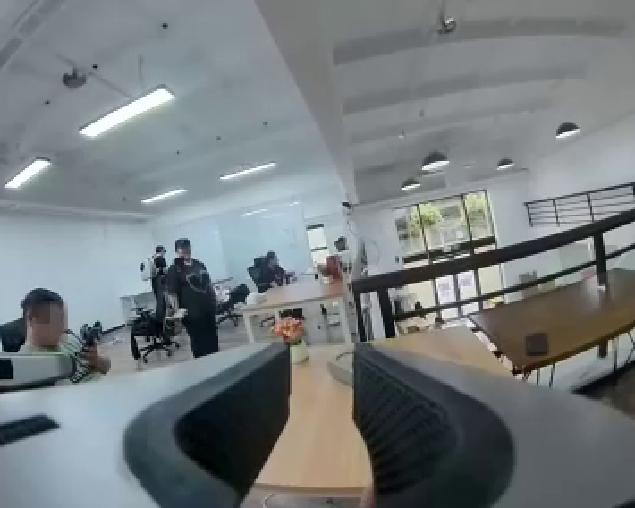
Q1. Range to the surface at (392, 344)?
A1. 1160 millimeters

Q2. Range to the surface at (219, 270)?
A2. 5780 millimeters

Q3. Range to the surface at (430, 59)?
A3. 3186 millimeters

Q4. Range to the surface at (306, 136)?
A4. 5292 millimeters

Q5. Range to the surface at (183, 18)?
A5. 1929 millimeters

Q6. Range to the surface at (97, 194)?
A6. 4917 millimeters

